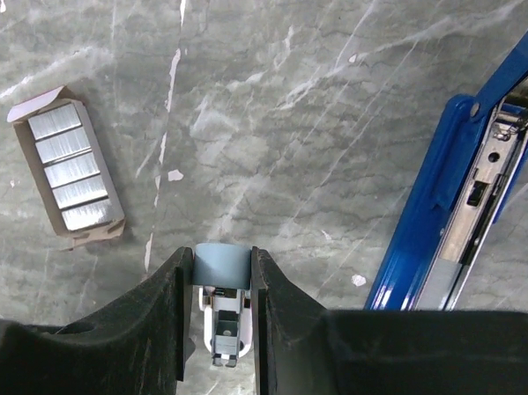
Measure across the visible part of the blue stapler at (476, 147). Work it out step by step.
Actual size ≈ 4.0 cm
Edge pixels: (439, 122), (518, 176)
Size in the image = √((518 - 439)² + (176 - 122)²) = 96 px
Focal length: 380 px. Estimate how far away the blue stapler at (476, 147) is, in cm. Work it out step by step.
Distance from the camera = focal length × actual size / size in the image = 380 × 4.0 / 96 = 15.8 cm
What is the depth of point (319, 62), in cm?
17.8
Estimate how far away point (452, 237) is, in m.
0.159
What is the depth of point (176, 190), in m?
0.210
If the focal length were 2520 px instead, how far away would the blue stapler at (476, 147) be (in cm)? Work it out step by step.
Distance from the camera = focal length × actual size / size in the image = 2520 × 4.0 / 96 = 105.0 cm
